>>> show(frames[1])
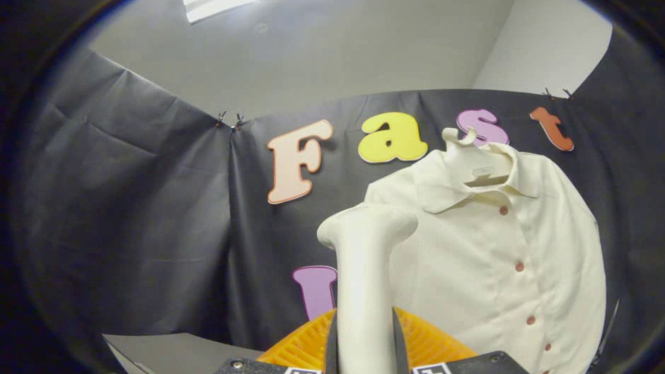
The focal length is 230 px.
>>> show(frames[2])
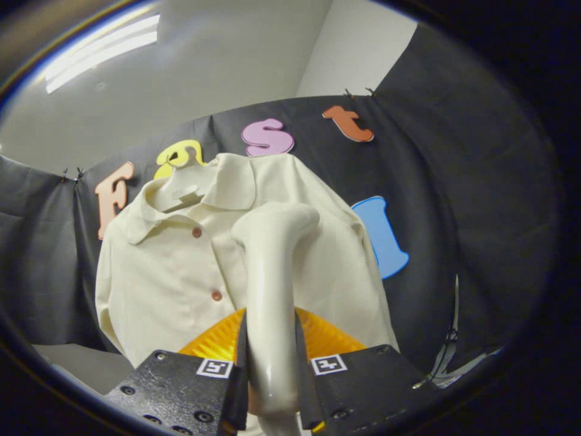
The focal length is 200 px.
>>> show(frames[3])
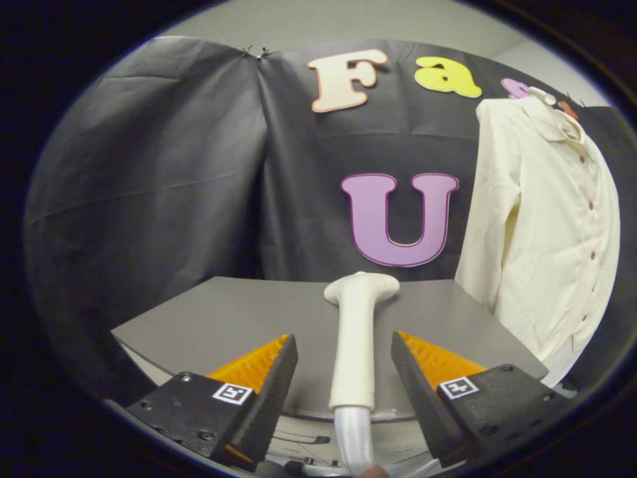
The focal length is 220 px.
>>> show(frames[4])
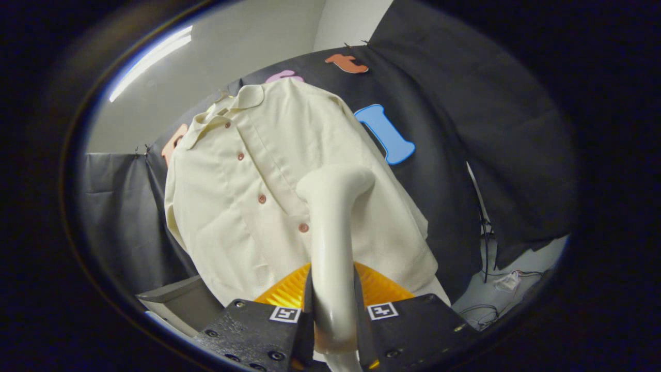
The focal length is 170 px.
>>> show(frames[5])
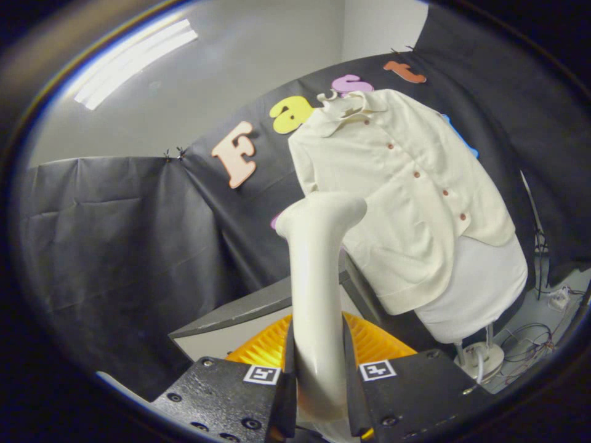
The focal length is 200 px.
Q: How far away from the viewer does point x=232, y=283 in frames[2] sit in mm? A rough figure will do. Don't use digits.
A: Two hundred twenty-seven millimetres
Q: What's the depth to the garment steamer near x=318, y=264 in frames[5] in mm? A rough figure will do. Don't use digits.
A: One hundred thirty-one millimetres
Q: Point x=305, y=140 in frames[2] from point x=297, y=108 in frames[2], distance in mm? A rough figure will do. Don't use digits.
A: Two hundred eighty-two millimetres
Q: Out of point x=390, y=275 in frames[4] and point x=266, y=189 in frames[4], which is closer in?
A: Point x=390, y=275 in frames[4]
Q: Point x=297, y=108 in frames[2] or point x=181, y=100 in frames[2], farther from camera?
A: Point x=181, y=100 in frames[2]
